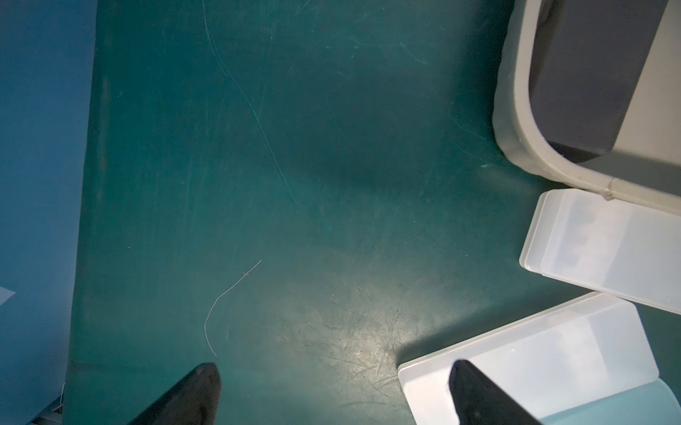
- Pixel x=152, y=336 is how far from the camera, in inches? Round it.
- 10 inches
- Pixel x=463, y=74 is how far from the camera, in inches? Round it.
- 8 inches
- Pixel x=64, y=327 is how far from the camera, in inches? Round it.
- 10 inches
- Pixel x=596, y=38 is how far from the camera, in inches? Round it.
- 7 inches
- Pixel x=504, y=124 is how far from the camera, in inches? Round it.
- 7 inches
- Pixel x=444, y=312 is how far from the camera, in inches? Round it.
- 9 inches
